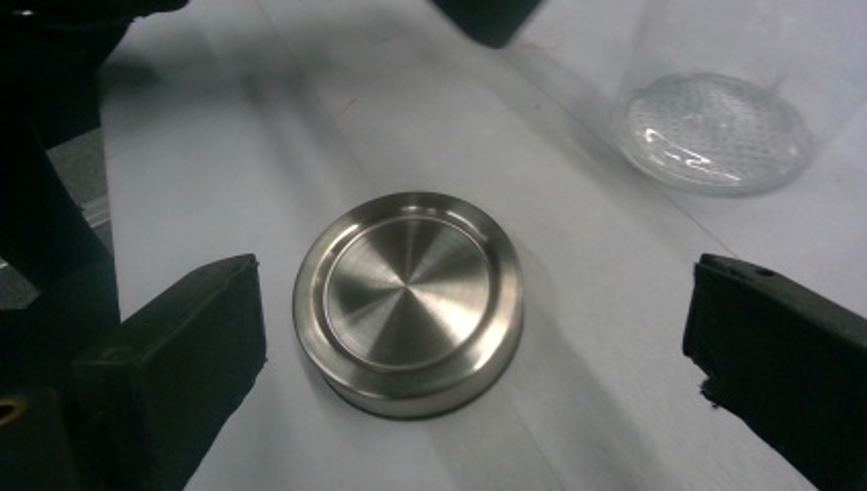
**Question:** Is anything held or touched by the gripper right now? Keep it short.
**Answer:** Nothing, the jaws are open

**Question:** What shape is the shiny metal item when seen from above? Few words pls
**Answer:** Round, like a disc

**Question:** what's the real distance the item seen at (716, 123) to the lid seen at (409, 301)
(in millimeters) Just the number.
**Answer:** 149

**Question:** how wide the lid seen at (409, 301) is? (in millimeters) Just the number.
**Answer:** 69

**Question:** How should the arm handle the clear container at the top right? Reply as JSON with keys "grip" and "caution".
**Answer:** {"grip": "light, even pressure on opposite sides", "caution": "it's see-through, so confirm where its walls are before closing, and don't squeeze hard or knock it over"}

